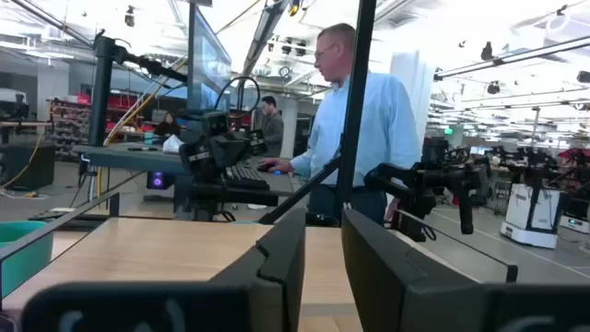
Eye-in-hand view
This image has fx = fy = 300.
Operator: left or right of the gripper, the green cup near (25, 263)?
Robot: Left
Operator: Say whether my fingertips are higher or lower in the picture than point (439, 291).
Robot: Higher
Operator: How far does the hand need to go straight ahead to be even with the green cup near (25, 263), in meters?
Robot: 0.181 meters
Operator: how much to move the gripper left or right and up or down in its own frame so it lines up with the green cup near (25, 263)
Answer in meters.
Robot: Left: 0.319 meters, then down: 0.159 meters
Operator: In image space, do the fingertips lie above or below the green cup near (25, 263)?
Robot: Above
